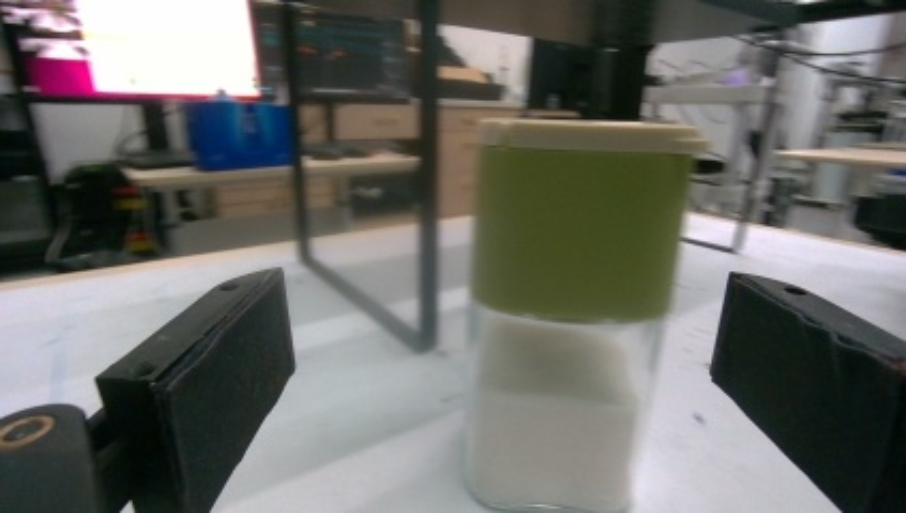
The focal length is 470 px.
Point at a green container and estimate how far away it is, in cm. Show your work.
Position in the image: (584, 180)
Edge pixels: (476, 214), (681, 226)
Size in pixels = sqrt((681 - 476)**2 + (226 - 214)**2) = 205 px
Real size ~ 5.5 cm
Depth = focal length * real size / size in pixels = 470 * 5.5 / 205 = 12.6 cm
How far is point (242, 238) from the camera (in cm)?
161.4
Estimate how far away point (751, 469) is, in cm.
17.8
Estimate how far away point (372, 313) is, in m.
0.30
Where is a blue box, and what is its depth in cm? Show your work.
Position in the image: (240, 137)
Edge pixels: (236, 101), (241, 167)
Size in pixels = sqrt((241 - 236)**2 + (167 - 101)**2) = 66 px
Real size ~ 16.0 cm
Depth = focal length * real size / size in pixels = 470 * 16.0 / 66 = 113.9 cm
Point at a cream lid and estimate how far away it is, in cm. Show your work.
Position in the image: (539, 133)
Edge pixels: (479, 132), (703, 140)
Size in pixels = sqrt((703 - 479)**2 + (140 - 132)**2) = 224 px
Real size ~ 5.7 cm
Depth = focal length * real size / size in pixels = 470 * 5.7 / 224 = 12.0 cm
